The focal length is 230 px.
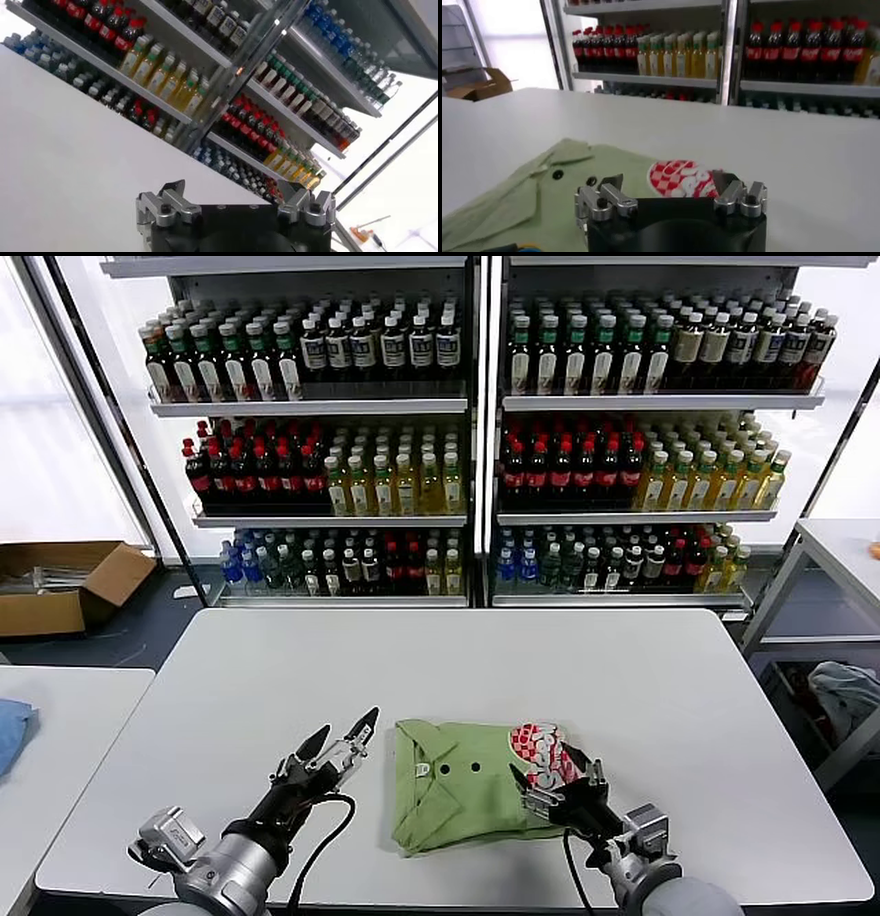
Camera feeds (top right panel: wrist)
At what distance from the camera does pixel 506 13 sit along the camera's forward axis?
2.26 meters

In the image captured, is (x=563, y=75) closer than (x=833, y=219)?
No

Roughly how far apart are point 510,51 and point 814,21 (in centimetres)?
278.2

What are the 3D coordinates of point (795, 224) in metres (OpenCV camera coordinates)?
(0.147, 0.107, 0.251)

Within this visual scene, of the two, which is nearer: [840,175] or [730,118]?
[840,175]

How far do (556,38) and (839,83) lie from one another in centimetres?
218.3

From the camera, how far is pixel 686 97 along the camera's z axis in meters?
1.25

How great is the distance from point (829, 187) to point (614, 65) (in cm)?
119.2

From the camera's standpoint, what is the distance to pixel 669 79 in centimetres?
114.5

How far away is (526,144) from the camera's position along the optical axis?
1.454 feet

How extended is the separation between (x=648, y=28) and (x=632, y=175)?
1.21 meters

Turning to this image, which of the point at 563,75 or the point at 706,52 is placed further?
the point at 563,75

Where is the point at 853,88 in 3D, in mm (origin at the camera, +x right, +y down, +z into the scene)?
(733, -157, 867)

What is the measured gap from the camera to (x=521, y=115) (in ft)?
1.93

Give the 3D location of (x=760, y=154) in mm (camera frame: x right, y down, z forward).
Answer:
(161, 42, 375)

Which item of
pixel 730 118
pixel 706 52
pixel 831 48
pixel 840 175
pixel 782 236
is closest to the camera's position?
pixel 782 236

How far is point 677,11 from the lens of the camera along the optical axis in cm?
129.6

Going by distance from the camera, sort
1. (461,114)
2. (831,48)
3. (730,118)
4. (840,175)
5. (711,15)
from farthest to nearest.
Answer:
(711,15) → (831,48) → (461,114) → (730,118) → (840,175)

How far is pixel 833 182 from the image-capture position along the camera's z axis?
308 millimetres

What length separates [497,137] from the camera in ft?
1.56

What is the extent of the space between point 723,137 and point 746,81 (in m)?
0.67

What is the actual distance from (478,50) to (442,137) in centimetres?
281.4

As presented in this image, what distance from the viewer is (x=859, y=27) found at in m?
0.83
